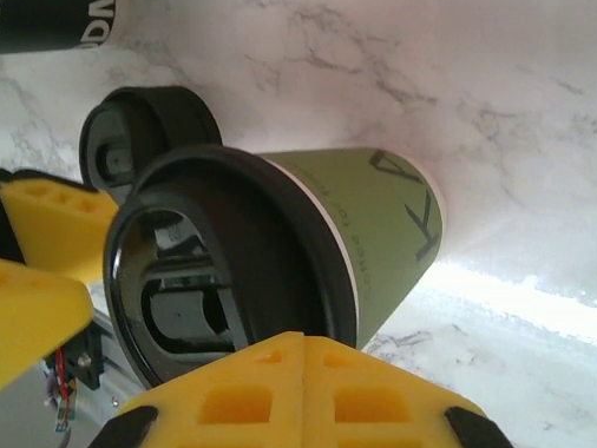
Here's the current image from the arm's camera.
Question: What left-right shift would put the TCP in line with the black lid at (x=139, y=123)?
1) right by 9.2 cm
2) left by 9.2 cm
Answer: 2

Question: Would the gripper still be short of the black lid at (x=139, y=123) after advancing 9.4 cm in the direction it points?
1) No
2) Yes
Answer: 2

